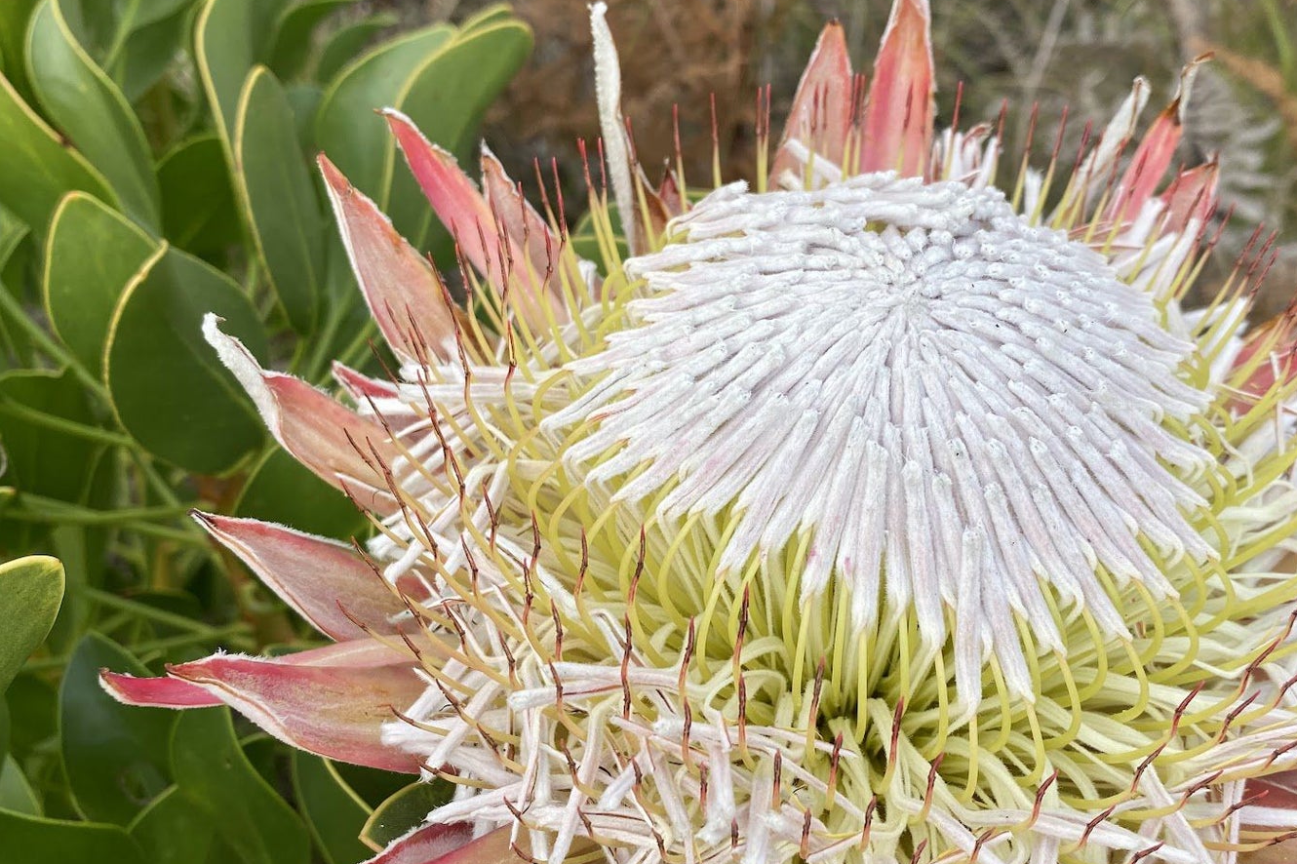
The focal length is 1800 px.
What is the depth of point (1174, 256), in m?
0.24
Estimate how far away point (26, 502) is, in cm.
26.7
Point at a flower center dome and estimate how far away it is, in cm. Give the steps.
Position in the image: (906, 405)
Opposite edges: (609, 336), (1197, 495)
Apparent size = √((1197 − 609)² + (495 − 336)²) = 609 px
Real size ≈ 7.2 cm
Distance = focal length × real size / apparent size = 1800 × 7.2 / 609 = 21.3 cm
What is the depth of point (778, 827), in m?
0.19
